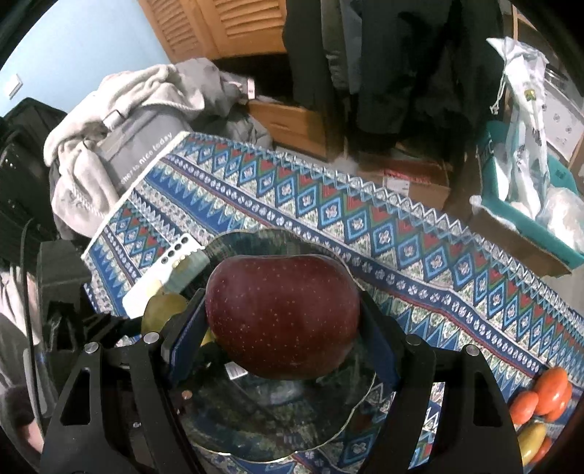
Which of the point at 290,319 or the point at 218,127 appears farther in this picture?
the point at 218,127

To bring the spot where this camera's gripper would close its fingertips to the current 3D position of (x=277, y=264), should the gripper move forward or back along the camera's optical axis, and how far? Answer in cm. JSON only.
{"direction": "back", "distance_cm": 4.5}

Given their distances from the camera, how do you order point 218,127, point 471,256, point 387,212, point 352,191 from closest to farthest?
point 471,256 → point 387,212 → point 352,191 → point 218,127

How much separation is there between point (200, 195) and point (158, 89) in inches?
11.31

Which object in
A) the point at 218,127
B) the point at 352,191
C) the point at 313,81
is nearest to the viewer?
the point at 352,191

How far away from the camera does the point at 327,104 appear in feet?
1.525

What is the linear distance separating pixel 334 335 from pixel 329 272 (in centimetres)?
2.5

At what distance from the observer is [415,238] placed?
231 mm

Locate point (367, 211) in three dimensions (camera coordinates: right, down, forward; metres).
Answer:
(0.104, -0.030, 0.260)

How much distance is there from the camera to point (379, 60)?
0.878ft

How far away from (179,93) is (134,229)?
35.8 centimetres

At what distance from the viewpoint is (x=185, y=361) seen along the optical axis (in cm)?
7.1

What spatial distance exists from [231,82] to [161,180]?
496 mm

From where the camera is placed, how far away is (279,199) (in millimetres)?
307

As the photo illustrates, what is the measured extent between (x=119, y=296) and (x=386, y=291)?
1.284 ft

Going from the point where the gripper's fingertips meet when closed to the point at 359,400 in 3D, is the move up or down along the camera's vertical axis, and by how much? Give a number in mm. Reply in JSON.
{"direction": "down", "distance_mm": 121}

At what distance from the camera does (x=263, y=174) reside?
1.072ft

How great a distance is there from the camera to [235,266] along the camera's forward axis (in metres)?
0.091

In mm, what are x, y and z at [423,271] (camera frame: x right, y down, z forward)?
(156, 40, 211)

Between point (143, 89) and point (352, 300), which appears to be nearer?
point (352, 300)

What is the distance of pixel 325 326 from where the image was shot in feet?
0.252

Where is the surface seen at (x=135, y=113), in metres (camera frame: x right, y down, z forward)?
(-0.312, -0.261, 0.352)

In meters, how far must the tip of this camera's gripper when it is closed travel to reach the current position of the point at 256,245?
0.127

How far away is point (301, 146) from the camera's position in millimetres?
792

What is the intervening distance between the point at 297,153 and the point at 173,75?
0.550 meters

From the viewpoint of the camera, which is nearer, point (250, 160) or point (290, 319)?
point (290, 319)

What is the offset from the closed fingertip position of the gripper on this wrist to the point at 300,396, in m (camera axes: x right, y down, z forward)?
(0.018, 0.130, 0.060)
